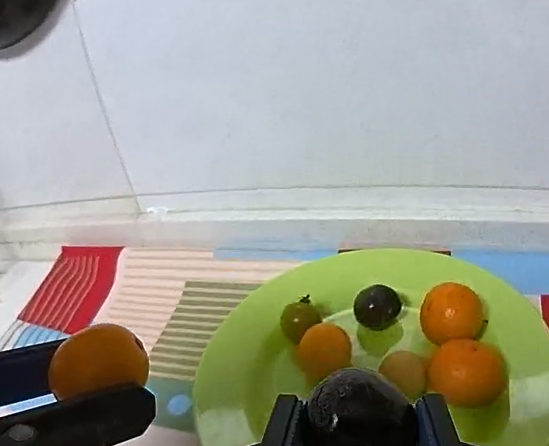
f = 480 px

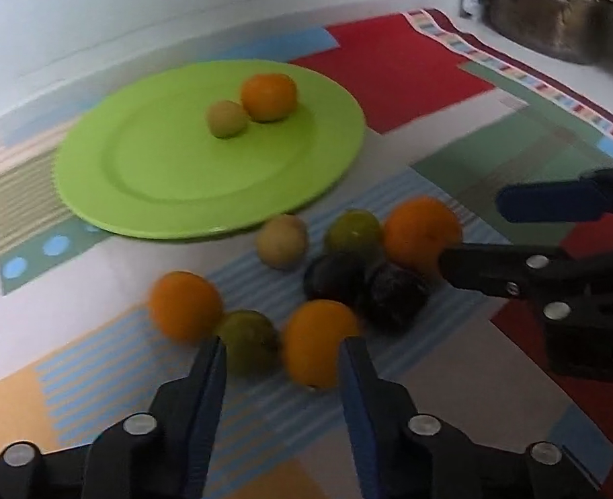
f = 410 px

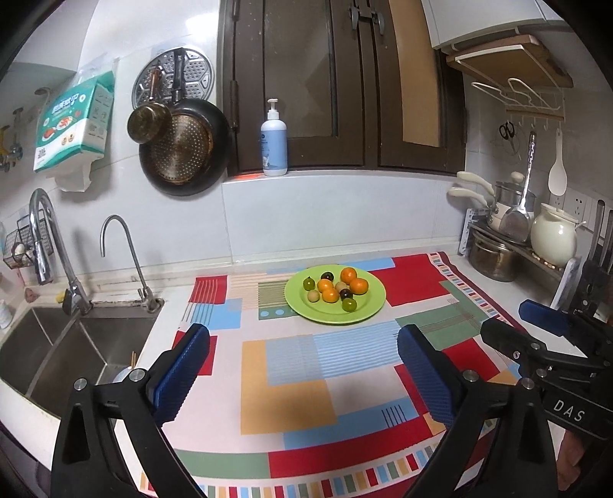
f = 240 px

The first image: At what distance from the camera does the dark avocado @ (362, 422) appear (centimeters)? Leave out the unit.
9.7
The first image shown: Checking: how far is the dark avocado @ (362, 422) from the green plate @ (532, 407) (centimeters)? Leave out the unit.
17.3
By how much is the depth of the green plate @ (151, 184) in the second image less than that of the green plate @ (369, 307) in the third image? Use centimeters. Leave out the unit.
19.6
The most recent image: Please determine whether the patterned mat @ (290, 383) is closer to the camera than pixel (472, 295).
Yep.
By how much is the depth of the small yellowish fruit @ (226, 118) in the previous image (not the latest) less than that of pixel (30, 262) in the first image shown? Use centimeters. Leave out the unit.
23.6
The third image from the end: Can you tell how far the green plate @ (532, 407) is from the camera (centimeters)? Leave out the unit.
21.4
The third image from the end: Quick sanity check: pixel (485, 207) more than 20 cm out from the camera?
Yep.
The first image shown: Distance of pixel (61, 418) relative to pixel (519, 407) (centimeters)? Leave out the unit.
22.1
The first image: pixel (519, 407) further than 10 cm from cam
Yep.
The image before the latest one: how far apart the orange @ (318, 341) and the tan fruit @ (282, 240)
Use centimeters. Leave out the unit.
6.1
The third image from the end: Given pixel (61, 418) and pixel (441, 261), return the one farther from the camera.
pixel (441, 261)
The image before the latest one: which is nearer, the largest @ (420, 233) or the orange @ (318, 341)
orange
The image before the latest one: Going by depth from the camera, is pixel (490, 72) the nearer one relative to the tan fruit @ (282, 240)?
Nope.
